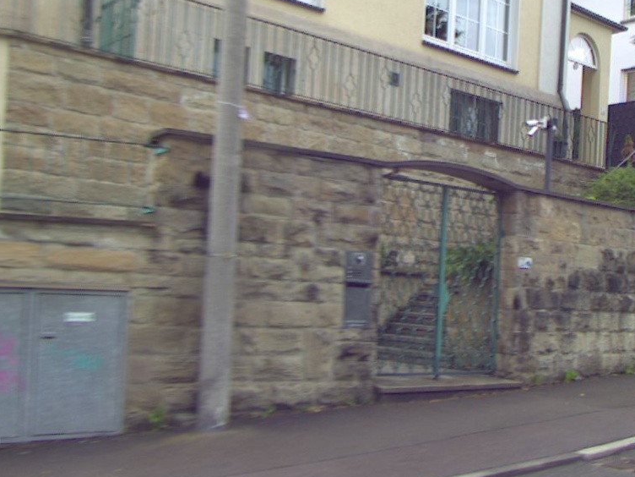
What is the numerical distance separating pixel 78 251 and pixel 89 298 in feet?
1.31

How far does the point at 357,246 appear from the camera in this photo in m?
8.82

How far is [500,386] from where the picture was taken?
9757mm

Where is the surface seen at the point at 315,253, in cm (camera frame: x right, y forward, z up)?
(-1, 853, -15)

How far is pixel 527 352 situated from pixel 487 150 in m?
5.53

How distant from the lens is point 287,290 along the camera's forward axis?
329 inches

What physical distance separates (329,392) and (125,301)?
2319 mm

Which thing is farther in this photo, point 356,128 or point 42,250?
point 356,128

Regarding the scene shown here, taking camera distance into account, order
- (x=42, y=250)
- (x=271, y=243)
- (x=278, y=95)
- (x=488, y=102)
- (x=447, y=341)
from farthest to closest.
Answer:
(x=488, y=102), (x=278, y=95), (x=447, y=341), (x=271, y=243), (x=42, y=250)

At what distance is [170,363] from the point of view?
7756mm

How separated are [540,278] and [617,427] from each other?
2.99 meters

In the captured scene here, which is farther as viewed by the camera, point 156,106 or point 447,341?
point 156,106

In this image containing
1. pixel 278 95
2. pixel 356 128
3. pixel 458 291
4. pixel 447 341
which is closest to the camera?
pixel 447 341

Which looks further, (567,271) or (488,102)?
(488,102)

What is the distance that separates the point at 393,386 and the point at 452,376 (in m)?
1.28

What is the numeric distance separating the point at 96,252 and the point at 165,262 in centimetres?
62

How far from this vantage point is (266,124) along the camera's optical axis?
11970 mm

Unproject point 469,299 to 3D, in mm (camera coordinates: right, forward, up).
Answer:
(2006, 10828, -776)

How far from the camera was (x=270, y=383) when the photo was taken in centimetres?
822

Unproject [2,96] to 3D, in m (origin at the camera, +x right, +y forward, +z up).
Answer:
(-3.56, 9.73, 1.54)

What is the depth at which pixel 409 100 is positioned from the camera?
15.6m

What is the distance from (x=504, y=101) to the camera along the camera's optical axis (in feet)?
56.3

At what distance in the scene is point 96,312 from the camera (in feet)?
24.4
